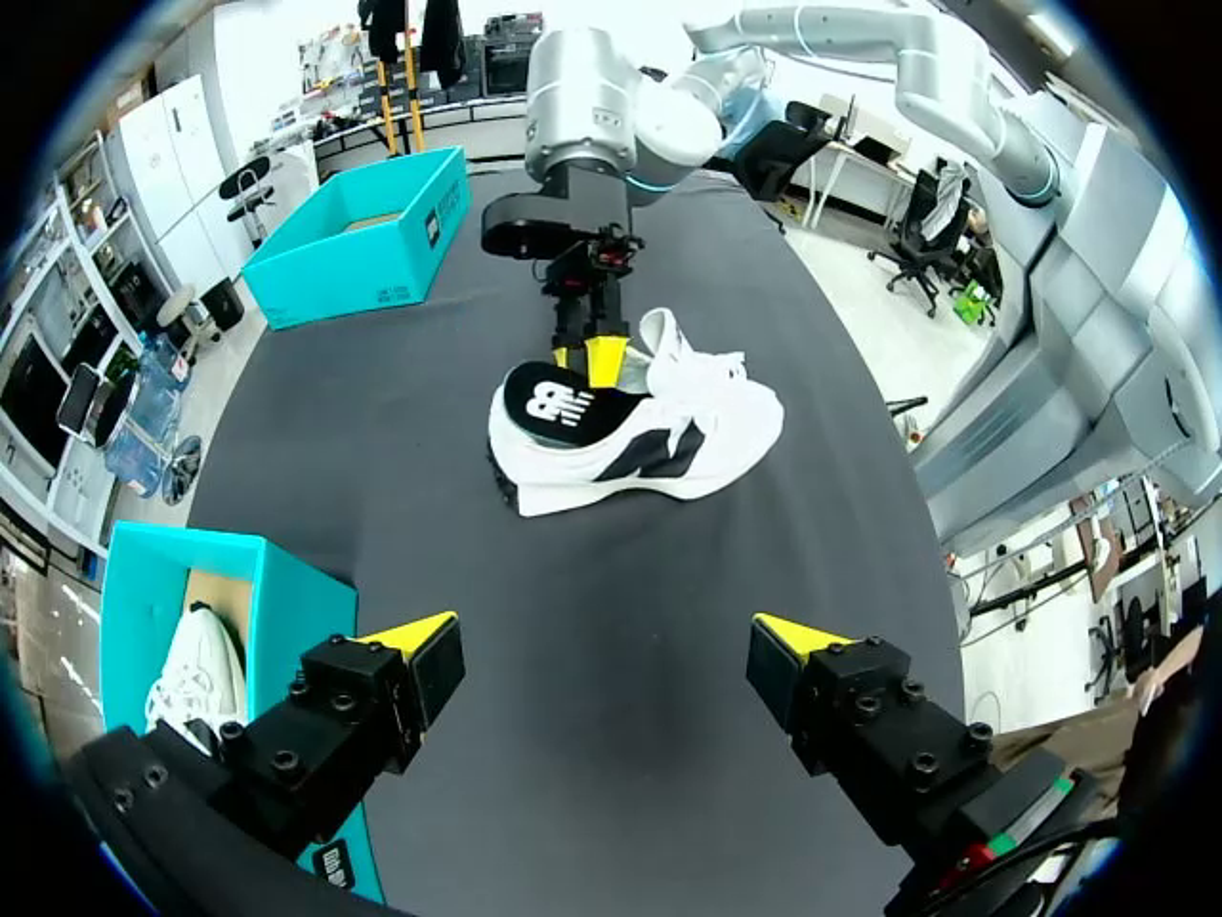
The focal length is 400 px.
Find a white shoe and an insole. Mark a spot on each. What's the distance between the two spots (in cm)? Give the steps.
White shoe: at (569, 444), depth ≈ 30.3 cm
Insole: at (554, 402), depth ≈ 29.7 cm
Difference across the image ≈ 3.3 cm
Depth difference = 30.3 - 29.7 = 0.6 cm
Distance = √(difference across the image² + depth difference²) = √(3.3² + 0.6²) = 3.4 cm
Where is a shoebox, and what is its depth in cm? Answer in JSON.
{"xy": [363, 247], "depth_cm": 39.7}
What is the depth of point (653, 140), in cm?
27.7
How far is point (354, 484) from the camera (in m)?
0.362
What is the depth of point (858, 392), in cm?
48.5
